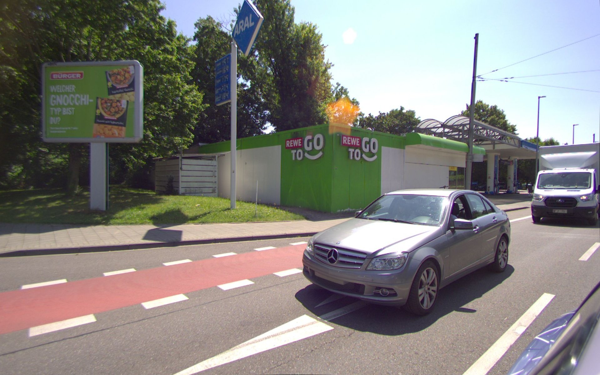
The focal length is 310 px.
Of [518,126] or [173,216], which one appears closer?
[173,216]

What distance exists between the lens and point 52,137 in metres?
11.5

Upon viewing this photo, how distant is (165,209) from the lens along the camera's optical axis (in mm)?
11483

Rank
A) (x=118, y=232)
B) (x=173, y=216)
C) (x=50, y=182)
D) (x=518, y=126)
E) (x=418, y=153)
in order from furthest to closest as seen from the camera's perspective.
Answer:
(x=518, y=126)
(x=50, y=182)
(x=418, y=153)
(x=173, y=216)
(x=118, y=232)

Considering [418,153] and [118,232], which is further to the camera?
[418,153]

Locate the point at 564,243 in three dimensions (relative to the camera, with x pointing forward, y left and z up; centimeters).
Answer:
(775, -670, -144)

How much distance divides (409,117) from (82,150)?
189 ft

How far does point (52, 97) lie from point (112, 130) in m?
2.66

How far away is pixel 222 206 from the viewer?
1281 centimetres

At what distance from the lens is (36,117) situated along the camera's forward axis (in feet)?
41.0

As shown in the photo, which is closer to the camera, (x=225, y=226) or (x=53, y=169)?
(x=225, y=226)

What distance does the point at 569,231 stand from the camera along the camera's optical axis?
9.86 m

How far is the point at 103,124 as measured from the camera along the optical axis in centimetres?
1136

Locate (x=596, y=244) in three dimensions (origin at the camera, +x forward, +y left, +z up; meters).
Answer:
(7.63, -7.40, -1.43)

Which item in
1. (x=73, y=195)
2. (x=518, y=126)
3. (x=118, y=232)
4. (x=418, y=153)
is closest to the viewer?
(x=118, y=232)

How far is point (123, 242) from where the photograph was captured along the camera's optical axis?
7.45 meters

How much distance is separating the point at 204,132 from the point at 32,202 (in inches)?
777

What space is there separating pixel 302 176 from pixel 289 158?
51.9 inches

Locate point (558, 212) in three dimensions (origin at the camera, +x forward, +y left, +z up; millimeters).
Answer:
(11924, -10108, -1036)

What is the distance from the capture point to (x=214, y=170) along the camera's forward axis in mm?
21612

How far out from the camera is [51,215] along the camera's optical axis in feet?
34.9

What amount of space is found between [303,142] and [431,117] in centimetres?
1483

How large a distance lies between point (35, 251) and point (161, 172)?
481 inches
